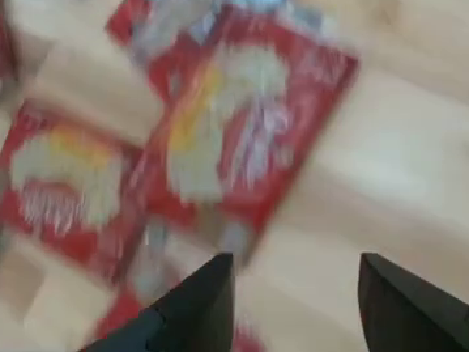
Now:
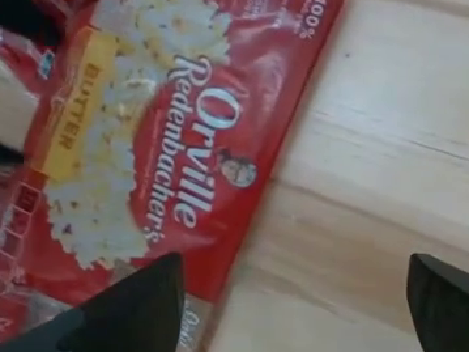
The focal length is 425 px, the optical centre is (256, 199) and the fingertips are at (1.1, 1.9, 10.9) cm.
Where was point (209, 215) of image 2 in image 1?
[261, 182]
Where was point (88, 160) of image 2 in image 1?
[194, 141]
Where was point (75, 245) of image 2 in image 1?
[179, 191]
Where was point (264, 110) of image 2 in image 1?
[304, 126]
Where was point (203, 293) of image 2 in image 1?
[250, 226]
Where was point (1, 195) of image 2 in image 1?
[135, 158]
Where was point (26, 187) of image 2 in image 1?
[154, 153]
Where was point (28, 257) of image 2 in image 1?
[149, 195]
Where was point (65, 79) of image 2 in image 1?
[186, 95]
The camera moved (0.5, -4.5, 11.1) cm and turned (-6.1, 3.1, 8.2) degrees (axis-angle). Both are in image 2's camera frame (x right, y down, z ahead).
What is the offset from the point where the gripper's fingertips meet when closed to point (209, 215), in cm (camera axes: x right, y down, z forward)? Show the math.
Same point in image 1: (261, 182)
Lens distortion: small
Corrected for the turn = (261, 182) rotated by (6.1, -3.1, -8.2) degrees = (232, 138)
Disparity in y = 138 - 215 = -77 px
Pixels from centre = 138 - 199 = -61 px
Depth = (focal length * move down - pixels from centre * move ahead) / disparity = (425 * (-4.5) - (-61) * 11.1) / (-77) = (-1912.5 - (-677.1)) / (-77) = -1235.4 / (-77) = 16.0 cm
Right of the camera = (x - centre x) * depth / focal length = (209 - 256) * 16.0 / 425 = -1.8 cm
Down from the camera = (y - centre y) * depth / focal length = (215 - 199) * 16.0 / 425 = 0.6 cm
From the fingertips = (right, down, depth) - fingertips = (-1.8, 0.6, 16.0) - (1.1, 1.9, 10.9) = (-2.9, -1.3, 5.1) cm
Between the fingers? no
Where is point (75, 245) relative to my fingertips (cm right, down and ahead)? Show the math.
Same point in image 1: (179, 191)
Lens distortion: small
Corrected for the turn = (179, 191) rotated by (6.1, -3.1, -8.2) degrees = (151, 158)
Disparity in y = 158 - 245 = -87 px
Pixels from centre = 158 - 199 = -41 px
Depth = (focal length * move down - pixels from centre * move ahead) / disparity = (425 * (-4.5) - (-41) * 11.1) / (-87) = (-1912.5 - (-455.1)) / (-87) = -1457.4 / (-87) = 16.8 cm
Right of the camera = (x - centre x) * depth / focal length = (75 - 256) * 16.8 / 425 = -7.2 cm
Down from the camera = (y - centre y) * depth / focal length = (245 - 199) * 16.8 / 425 = 1.8 cm
From the fingertips = (right, down, depth) - fingertips = (-7.2, 1.8, 16.8) - (1.1, 1.9, 10.9) = (-8.3, -0.1, 5.9) cm
Between the fingers? no
